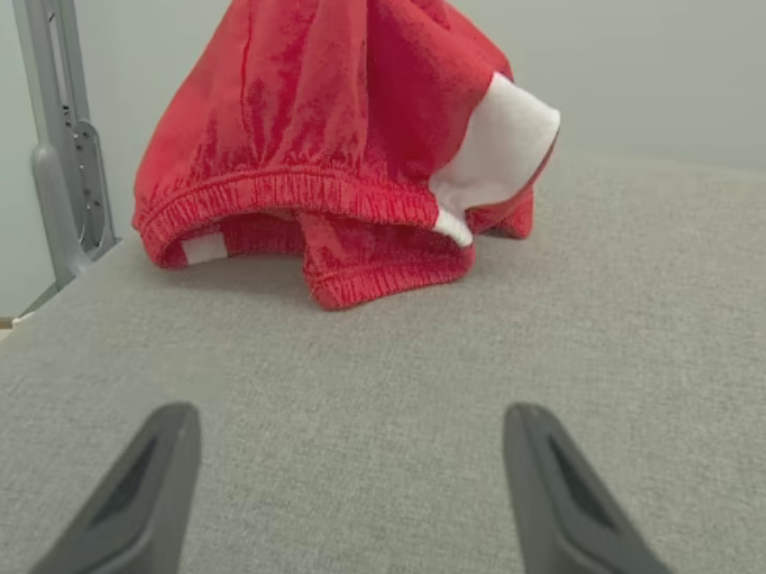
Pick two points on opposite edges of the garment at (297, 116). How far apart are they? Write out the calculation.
Real span ≈ 14.8 cm
Edges: (220, 23), (434, 282)
Span in the image = sqrt((434 - 220)^2 + (282 - 23)^2) = 336 px
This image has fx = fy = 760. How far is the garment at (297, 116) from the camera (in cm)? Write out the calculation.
Depth = focal length * real span / span in the image = 760 * 14.8 / 336 = 33.5 cm
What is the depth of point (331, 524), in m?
0.253
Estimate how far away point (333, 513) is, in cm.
25.6
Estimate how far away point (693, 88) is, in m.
0.772
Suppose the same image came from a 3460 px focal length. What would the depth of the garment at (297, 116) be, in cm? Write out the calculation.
Depth = focal length * real span / span in the image = 3460 * 14.8 / 336 = 152.4 cm
